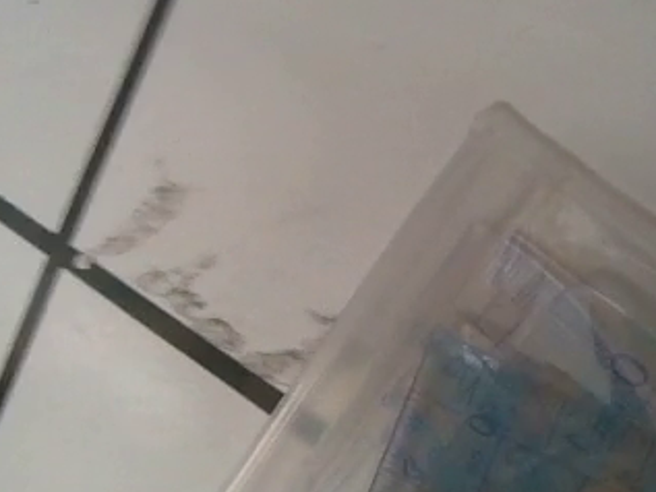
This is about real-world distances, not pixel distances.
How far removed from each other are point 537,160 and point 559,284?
15 mm

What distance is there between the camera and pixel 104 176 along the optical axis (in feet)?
0.435

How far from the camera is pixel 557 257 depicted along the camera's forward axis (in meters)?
0.095

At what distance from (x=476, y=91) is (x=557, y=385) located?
1.48 inches

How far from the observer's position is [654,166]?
0.298 ft

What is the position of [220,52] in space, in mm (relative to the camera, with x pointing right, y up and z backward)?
(-16, 29, -123)

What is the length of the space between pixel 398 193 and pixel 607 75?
3.0 cm

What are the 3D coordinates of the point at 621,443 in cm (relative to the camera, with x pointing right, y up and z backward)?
(3.3, -2.2, -9.0)

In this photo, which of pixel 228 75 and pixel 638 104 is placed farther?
pixel 228 75

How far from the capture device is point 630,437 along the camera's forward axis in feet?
0.294

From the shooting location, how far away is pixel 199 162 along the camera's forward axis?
12.3 cm

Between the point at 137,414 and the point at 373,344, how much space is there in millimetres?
41

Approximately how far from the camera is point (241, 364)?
0.383 feet

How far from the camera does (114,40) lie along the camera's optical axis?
134mm

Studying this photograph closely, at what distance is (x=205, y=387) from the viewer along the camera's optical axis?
0.119 meters

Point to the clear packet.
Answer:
(628, 462)

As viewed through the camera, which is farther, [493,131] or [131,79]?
[131,79]
